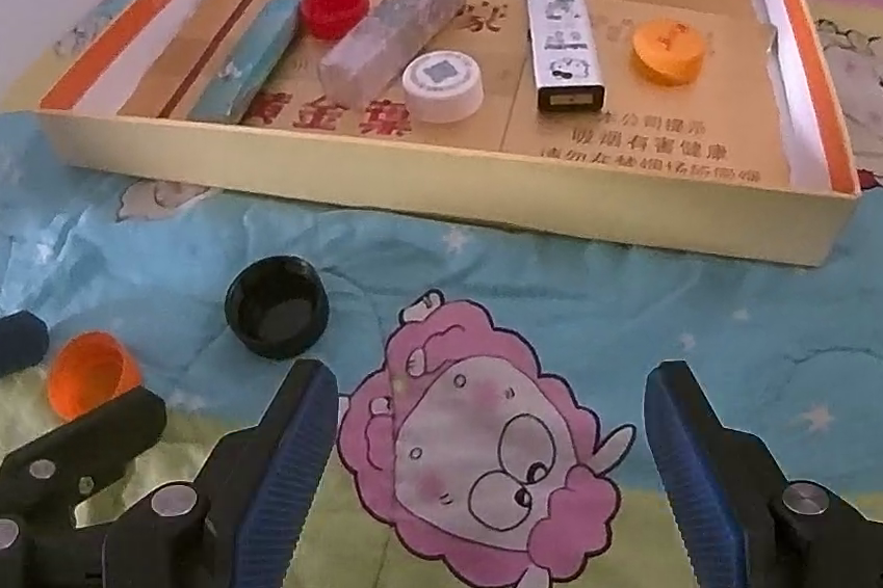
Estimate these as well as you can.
Panning which way, right or left, would carry the orange cap near column 94, row 368 out of view before it ever reaches the centre?
Answer: Right
Were this image turned on its side clockwise, would the red cap near column 331, row 7 be shown below or above the orange cap near column 94, row 368?
Answer: Below
If you pan a magnifier downward starting at the photo's top edge, which of the orange cap near column 94, row 368 or the red cap near column 331, row 7 does it pass over first?
Answer: The red cap
Reading the picture as a north-up map, is the red cap near column 331, row 7 further north than the orange cap near column 94, row 368?
Answer: Yes
